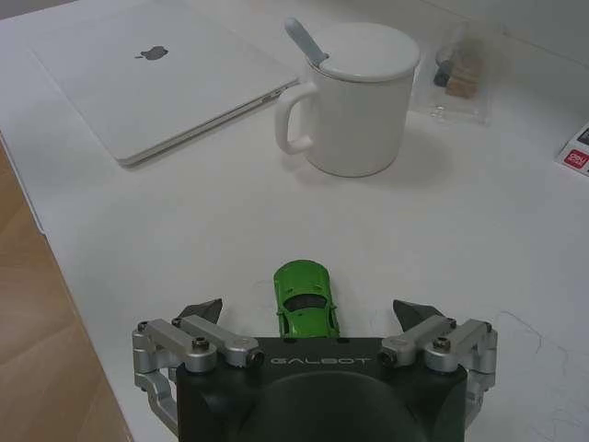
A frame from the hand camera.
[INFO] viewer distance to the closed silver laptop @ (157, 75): 16in
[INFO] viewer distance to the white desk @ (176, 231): 11in
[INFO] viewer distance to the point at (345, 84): 10in
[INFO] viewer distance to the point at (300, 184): 12in
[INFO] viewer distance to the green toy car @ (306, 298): 9in
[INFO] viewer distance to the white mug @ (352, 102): 10in
